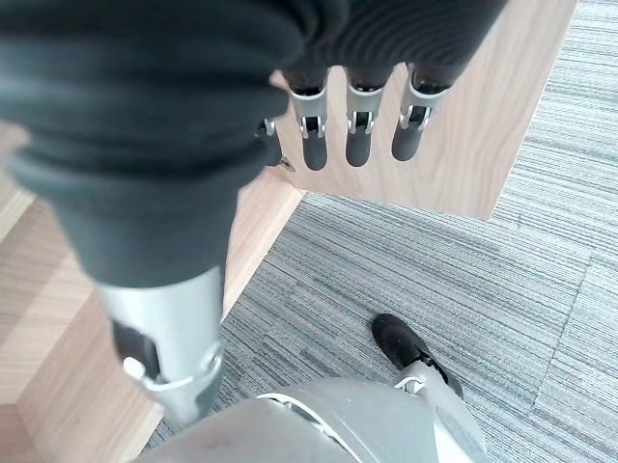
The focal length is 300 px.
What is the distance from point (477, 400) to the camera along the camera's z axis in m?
0.494

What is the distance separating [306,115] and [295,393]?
0.455 ft

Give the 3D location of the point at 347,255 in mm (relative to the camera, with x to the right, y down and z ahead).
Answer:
(113, 17, 649)

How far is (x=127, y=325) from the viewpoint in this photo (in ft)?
0.338

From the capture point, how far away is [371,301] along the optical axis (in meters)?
0.600

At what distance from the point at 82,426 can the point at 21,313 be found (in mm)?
260

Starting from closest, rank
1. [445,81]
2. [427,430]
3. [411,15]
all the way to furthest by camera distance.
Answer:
[411,15] → [445,81] → [427,430]

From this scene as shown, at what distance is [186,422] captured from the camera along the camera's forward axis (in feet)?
0.492

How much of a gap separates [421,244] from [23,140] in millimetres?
602

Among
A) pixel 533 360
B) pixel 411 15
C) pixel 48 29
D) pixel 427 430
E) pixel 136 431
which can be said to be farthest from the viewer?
pixel 136 431

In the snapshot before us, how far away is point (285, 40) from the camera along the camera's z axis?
5.4cm

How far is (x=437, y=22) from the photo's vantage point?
0.069 m

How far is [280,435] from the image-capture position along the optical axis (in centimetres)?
11.4

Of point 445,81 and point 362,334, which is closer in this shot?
point 445,81

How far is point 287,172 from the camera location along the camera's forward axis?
60.2 cm

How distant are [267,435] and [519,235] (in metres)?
0.610

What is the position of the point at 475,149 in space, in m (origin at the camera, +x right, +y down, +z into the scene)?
(0.207, -0.112, 0.348)

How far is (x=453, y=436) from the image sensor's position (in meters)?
0.252

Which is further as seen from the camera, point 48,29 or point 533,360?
point 533,360

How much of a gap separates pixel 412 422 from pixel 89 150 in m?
0.202

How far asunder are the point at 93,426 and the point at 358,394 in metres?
0.677

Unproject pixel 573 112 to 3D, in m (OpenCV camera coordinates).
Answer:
(0.543, -0.264, 0.588)

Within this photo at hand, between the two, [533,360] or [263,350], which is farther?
[263,350]
